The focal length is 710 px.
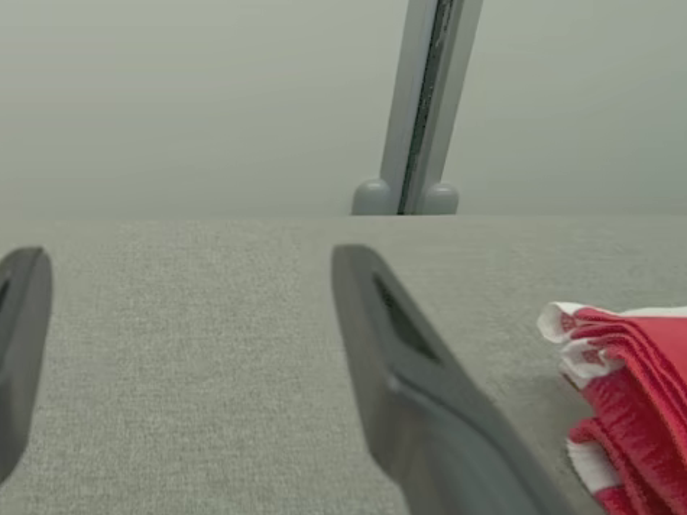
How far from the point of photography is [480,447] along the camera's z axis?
0.250 feet

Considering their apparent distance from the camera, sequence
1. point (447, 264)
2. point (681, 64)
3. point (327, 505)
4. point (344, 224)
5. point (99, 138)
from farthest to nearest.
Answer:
point (681, 64) → point (99, 138) → point (344, 224) → point (447, 264) → point (327, 505)

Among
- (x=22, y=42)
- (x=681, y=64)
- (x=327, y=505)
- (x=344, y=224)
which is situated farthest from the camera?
(x=681, y=64)

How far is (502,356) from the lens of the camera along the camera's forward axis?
0.343 m

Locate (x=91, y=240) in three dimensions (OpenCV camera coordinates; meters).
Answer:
(-0.150, -0.009, 0.407)

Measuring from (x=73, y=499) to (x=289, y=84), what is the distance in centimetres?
55.4

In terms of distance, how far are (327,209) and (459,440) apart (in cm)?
74.7

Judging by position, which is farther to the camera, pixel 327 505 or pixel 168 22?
pixel 168 22

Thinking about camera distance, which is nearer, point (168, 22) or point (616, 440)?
point (616, 440)

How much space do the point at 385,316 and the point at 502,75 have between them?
71.9 centimetres

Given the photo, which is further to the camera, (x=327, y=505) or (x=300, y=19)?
(x=300, y=19)

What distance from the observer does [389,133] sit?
0.787 m

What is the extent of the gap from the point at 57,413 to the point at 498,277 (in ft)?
0.814

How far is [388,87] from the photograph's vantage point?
756mm

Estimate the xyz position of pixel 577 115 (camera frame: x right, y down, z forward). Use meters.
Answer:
(0.247, -0.154, 0.810)

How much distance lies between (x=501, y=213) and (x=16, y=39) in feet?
1.837

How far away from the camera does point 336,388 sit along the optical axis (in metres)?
0.310

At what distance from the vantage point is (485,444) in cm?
7.7

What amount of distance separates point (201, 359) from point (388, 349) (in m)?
0.238

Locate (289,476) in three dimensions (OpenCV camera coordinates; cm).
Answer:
(-2.0, 8.0, 26.5)

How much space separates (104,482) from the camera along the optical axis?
0.817 ft

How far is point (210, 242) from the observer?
0.418 meters

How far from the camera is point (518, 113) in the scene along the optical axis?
0.797m
